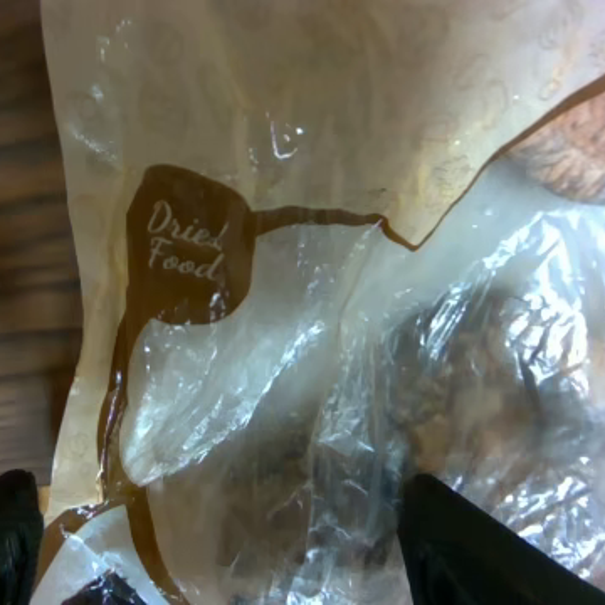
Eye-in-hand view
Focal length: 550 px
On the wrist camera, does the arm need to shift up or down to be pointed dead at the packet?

Up in the wrist-cam view.

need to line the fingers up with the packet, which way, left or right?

Right!

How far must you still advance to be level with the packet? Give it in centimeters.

Roughly 1.4 centimetres.

